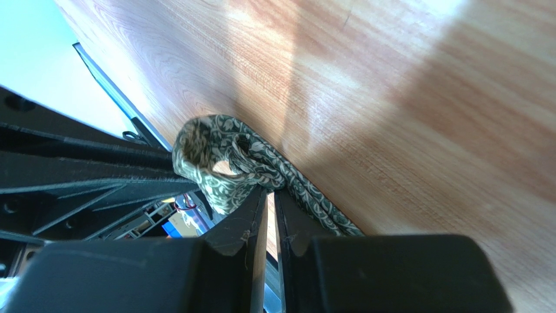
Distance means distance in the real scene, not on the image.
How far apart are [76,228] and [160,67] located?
11.5 centimetres

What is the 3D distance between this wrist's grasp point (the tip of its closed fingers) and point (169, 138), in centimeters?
24.3

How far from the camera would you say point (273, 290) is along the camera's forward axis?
1.288ft

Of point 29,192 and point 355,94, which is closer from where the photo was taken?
point 355,94

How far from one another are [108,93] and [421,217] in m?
0.604

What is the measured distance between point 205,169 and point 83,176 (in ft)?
0.166

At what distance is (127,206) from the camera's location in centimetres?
15.3

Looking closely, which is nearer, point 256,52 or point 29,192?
point 256,52

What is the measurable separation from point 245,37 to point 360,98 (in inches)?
1.90

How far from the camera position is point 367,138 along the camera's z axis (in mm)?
83

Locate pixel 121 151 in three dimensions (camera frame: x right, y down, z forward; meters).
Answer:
(-0.071, -0.002, 0.130)

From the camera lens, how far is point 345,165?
0.324 ft

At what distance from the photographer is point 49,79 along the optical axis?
54.3 centimetres

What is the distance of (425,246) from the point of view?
33mm

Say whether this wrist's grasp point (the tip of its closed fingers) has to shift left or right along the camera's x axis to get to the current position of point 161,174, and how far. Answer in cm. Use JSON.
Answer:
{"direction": "left", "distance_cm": 5.4}

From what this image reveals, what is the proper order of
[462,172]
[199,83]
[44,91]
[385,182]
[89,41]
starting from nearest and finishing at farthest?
[462,172] < [385,182] < [199,83] < [89,41] < [44,91]

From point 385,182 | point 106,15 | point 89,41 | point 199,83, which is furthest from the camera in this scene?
point 89,41

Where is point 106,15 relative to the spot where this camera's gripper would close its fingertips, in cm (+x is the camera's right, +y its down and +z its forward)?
(-13.5, -13.0, 7.4)

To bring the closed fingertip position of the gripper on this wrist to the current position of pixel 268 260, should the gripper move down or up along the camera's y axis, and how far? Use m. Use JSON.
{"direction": "down", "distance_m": 0.102}

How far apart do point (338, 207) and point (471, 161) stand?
0.065m

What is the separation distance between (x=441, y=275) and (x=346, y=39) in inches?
2.18

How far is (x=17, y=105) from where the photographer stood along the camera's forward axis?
115 mm

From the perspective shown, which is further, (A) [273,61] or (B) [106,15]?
(B) [106,15]

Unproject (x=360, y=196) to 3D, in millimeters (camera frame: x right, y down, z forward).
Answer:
(32, 15, 103)

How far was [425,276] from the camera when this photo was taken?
31 mm

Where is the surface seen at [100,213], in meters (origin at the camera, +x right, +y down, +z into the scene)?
(-0.095, 0.031, 0.152)

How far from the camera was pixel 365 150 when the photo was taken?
0.087 m
